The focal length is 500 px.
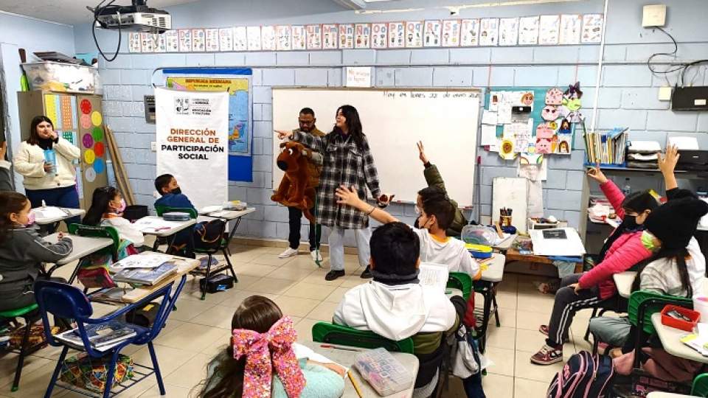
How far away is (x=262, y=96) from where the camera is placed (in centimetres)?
561

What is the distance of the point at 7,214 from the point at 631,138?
4.79m

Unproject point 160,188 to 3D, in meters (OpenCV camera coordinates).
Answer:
(-1.72, -0.09, 4.40)

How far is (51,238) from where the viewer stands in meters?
3.10

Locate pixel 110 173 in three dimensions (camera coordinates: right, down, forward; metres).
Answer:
(-3.15, -0.33, 6.42)

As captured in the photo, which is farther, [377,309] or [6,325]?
[6,325]

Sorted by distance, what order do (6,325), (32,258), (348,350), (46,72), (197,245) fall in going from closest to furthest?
1. (348,350)
2. (32,258)
3. (6,325)
4. (197,245)
5. (46,72)

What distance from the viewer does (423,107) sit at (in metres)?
4.98

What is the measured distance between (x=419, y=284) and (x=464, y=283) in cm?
70

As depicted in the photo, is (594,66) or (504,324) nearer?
(504,324)

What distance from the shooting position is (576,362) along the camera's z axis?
82.4 inches

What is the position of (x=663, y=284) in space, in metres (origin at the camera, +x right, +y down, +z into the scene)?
(1.53, 0.42, 2.46)

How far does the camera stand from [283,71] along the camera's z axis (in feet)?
17.9

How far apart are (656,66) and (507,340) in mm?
2787

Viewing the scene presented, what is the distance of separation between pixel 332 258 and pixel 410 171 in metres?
1.22

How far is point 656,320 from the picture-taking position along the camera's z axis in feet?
6.97

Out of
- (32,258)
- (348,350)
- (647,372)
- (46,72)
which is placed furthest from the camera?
(46,72)

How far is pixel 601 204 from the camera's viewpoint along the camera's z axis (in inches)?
176

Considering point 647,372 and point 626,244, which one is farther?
point 626,244

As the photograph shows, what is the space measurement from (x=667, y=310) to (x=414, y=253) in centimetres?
116

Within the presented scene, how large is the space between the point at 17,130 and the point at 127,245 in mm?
3520

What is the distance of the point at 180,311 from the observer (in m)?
3.94

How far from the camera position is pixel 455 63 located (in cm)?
486
